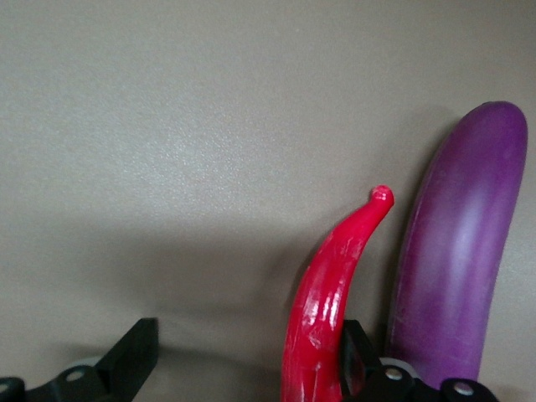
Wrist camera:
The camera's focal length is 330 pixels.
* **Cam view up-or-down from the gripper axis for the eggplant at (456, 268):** Up
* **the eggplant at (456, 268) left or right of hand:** Right
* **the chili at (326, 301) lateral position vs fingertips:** 3.3 cm right
